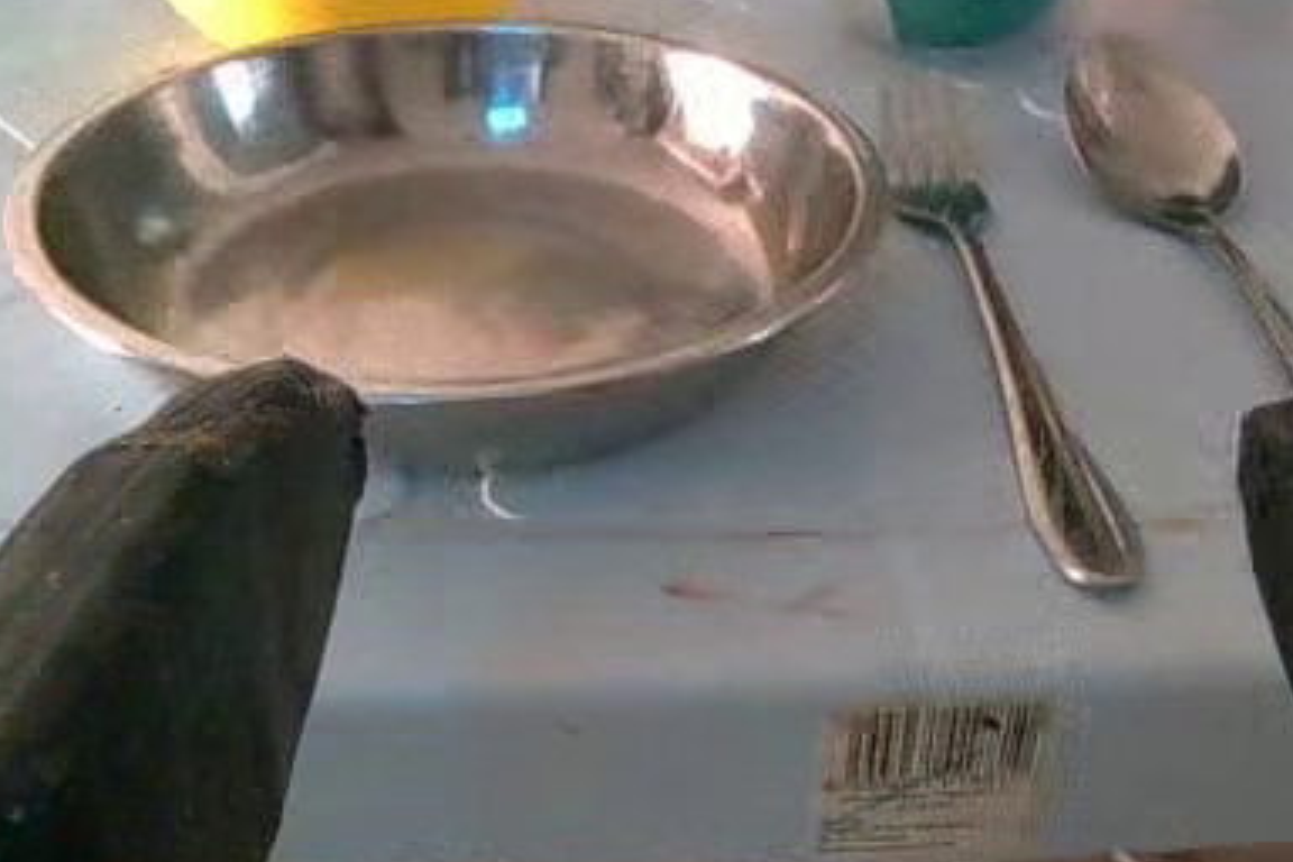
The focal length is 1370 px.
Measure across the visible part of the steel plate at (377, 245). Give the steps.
True size ≈ 14.5 cm
Edges: (11, 245), (867, 245)
Apparent size = 867 − 11 = 856 px
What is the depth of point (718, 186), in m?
0.297
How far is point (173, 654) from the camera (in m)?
0.069
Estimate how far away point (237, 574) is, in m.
0.077
